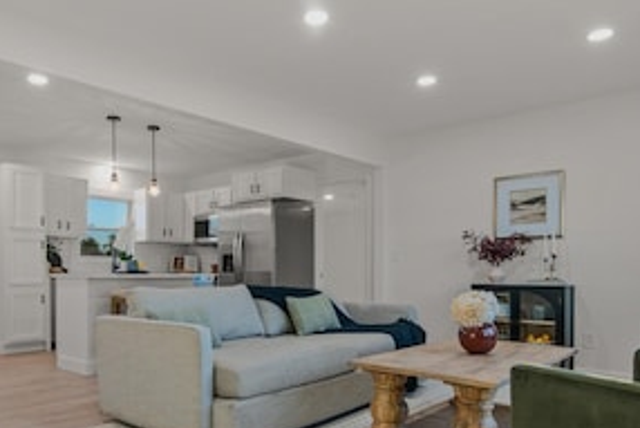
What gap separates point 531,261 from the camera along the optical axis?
5.34m

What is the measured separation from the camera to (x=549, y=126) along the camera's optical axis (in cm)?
536

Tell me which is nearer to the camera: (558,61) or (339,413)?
(339,413)

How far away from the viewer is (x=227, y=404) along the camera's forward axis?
8.26ft

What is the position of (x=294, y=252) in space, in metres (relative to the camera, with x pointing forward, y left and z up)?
(6.66, 0.36, -0.51)

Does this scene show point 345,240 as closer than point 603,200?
No

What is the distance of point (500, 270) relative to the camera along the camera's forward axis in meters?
5.33

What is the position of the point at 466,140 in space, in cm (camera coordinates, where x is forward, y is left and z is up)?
(583, -144, 70)

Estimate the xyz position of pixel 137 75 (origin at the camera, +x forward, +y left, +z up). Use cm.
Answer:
(379, 130, 94)

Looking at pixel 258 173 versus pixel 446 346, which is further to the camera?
pixel 258 173

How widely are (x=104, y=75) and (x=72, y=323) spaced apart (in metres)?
2.44

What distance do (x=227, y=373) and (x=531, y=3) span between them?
105 inches

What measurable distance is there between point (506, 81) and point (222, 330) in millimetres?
3046

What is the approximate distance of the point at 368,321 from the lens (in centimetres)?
412

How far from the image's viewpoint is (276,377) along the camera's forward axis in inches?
107

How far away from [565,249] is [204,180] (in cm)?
499

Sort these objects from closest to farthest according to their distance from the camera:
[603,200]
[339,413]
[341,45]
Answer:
[339,413] → [341,45] → [603,200]

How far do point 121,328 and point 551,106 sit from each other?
432 cm

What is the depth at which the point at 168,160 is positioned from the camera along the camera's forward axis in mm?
7083

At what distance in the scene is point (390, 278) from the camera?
617 cm

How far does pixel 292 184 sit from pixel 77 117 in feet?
8.19

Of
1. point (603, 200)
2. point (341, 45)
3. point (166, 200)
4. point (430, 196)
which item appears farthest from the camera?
point (166, 200)

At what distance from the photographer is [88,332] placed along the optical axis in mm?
4600
